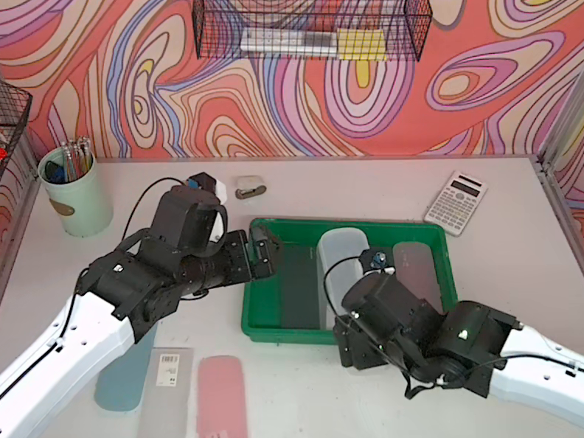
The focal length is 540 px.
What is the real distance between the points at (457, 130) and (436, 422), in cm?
64.8
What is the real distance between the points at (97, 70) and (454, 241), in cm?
80.3
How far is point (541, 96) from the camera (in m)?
1.155
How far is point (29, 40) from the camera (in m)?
1.035
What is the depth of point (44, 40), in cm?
103.7
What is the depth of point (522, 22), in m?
1.022
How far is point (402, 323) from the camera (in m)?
0.564
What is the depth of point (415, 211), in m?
1.143
